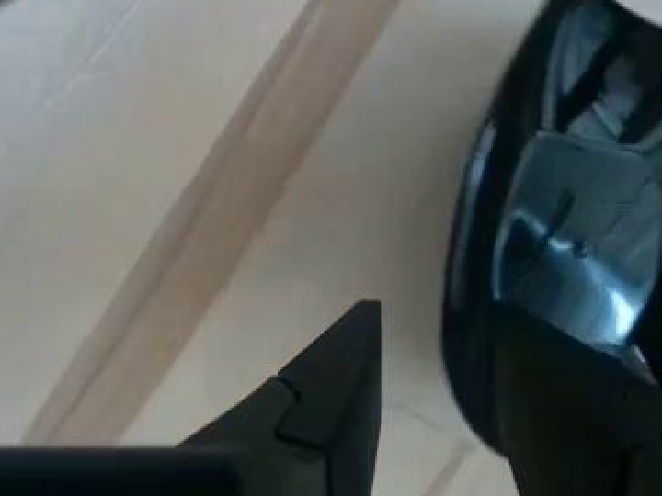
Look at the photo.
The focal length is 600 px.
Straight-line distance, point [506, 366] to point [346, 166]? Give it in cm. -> About 5.2 centimeters
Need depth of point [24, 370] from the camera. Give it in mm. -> About 119 millimeters
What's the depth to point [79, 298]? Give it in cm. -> About 11.7 centimeters
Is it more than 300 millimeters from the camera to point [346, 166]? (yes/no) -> No
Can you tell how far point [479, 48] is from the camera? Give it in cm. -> About 12.0 centimeters
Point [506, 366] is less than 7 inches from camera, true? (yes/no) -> Yes
